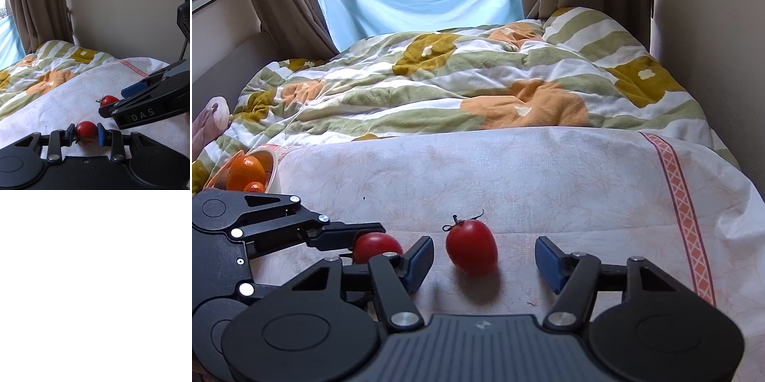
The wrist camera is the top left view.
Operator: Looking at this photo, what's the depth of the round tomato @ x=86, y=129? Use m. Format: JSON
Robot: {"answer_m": 0.129}
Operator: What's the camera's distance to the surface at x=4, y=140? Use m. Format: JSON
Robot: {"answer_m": 0.141}
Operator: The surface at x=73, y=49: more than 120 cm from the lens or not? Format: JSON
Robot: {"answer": false}
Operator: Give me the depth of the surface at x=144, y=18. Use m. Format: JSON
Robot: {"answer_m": 0.554}
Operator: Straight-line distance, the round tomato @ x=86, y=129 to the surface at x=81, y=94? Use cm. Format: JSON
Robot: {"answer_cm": 11.0}
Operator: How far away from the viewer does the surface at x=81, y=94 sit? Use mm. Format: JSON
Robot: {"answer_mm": 229}
